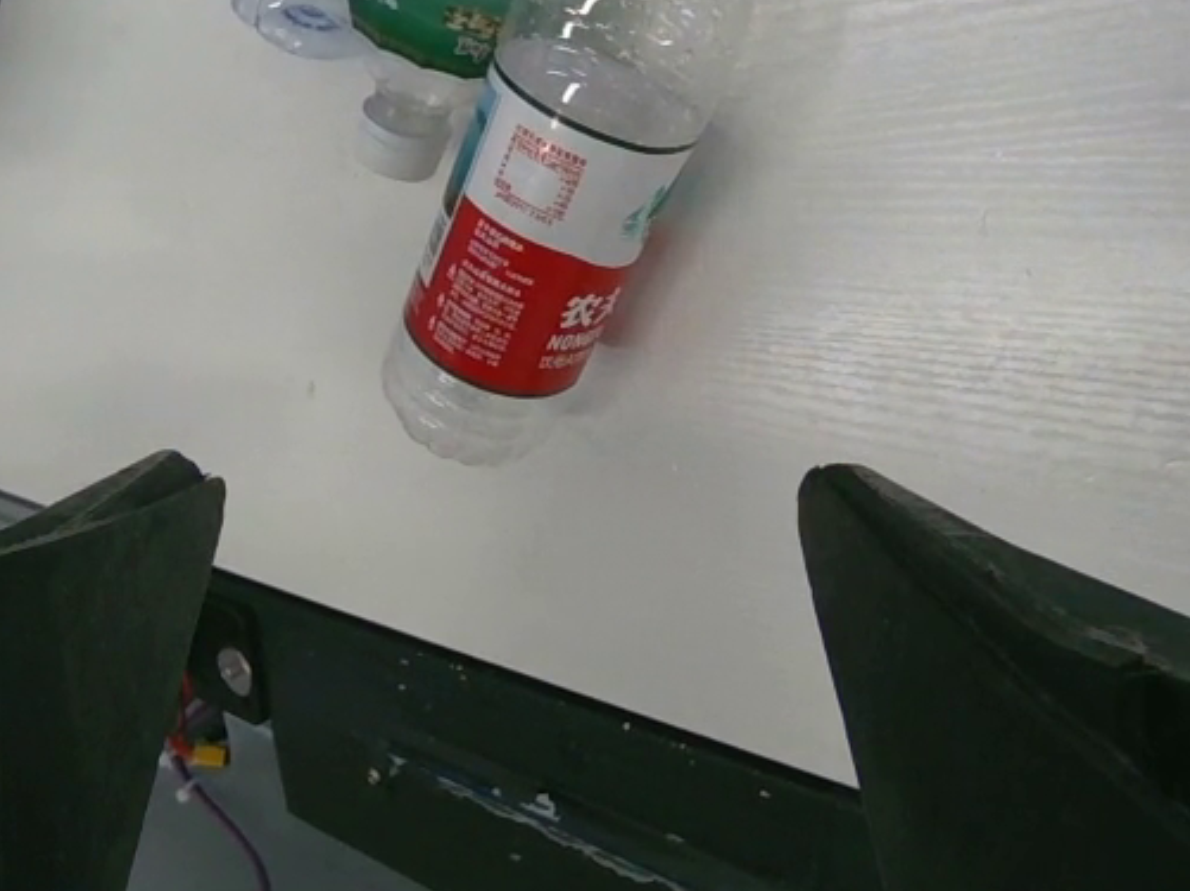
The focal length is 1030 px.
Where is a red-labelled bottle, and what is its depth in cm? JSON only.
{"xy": [609, 74], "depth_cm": 26.5}
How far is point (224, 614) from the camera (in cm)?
55.6
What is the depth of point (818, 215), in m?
0.294
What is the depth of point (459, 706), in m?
0.455
